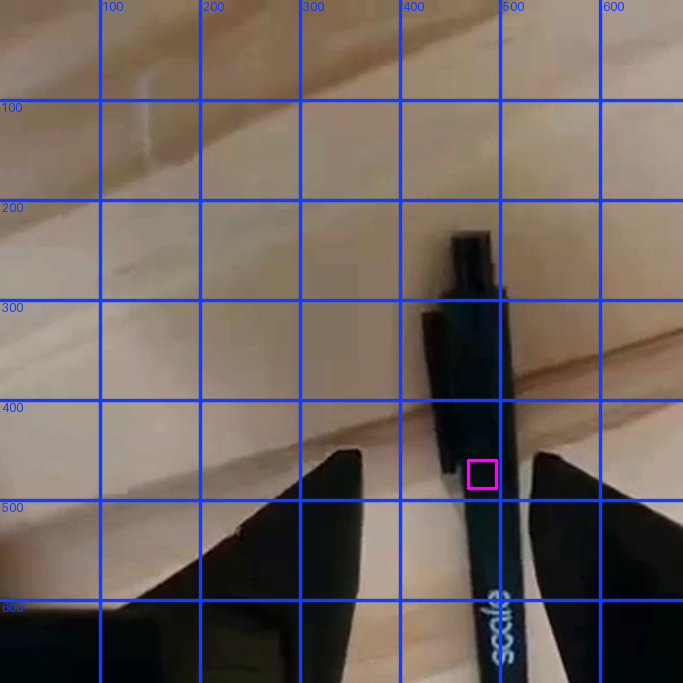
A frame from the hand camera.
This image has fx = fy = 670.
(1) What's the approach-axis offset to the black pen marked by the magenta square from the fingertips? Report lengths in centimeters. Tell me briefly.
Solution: Close to 0.7cm.
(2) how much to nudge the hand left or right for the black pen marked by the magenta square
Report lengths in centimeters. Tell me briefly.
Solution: Around 0.5cm right.
